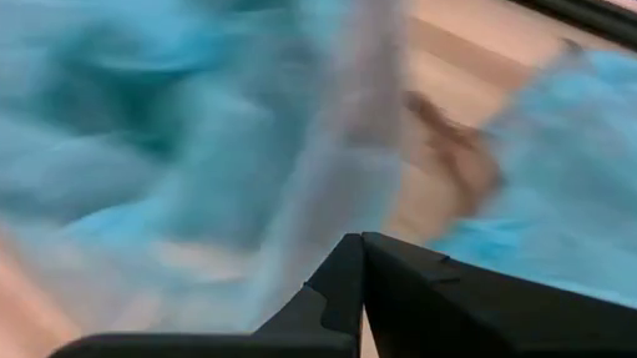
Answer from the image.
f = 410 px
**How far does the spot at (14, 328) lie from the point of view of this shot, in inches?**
Maybe 18.2 in.

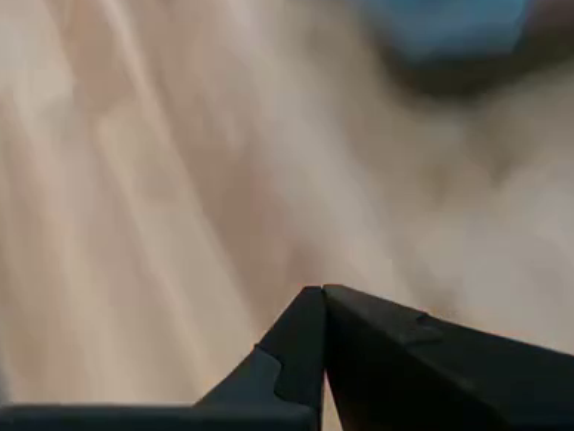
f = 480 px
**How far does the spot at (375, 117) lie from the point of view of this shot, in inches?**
Maybe 11.7 in.

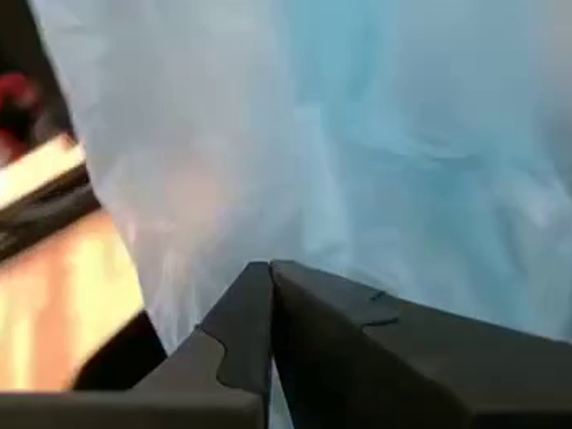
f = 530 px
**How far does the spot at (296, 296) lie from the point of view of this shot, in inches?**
Maybe 3.5 in.

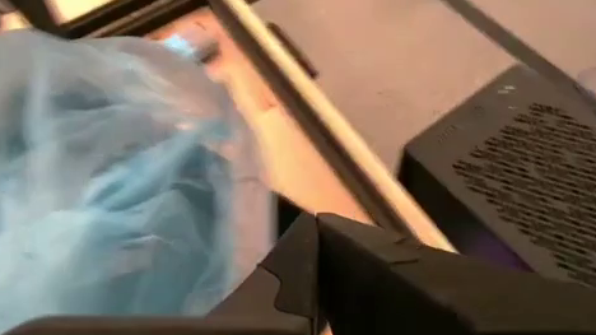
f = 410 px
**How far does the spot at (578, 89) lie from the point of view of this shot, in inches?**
Maybe 51.6 in.

